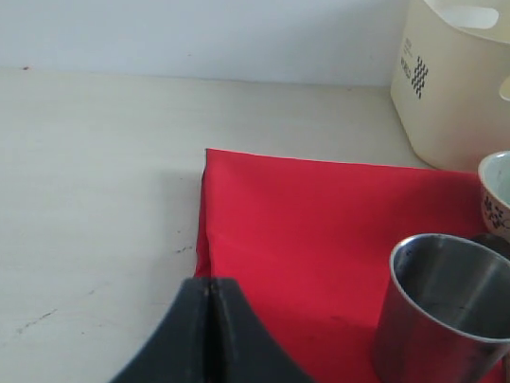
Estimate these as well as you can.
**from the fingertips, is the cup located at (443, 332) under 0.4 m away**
yep

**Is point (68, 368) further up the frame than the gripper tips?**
nope

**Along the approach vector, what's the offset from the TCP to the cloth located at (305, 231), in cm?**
25.0 cm

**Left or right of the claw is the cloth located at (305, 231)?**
right

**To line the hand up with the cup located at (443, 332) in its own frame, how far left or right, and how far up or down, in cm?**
11.4 cm to the right and 7.6 cm down

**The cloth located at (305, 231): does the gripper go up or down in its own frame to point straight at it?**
down

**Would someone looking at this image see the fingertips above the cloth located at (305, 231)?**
nope

